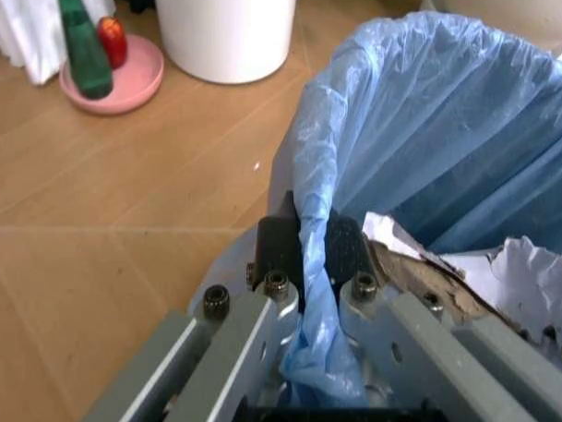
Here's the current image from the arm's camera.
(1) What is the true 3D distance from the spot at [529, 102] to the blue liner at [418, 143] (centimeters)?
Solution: 6 cm.
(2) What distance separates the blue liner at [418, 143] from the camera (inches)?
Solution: 8 in.
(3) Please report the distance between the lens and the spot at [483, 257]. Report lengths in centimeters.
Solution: 22 cm.
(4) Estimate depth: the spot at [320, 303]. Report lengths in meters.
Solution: 0.09 m.
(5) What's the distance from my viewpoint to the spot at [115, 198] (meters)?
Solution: 0.53 m.
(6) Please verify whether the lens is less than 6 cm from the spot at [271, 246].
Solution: No.
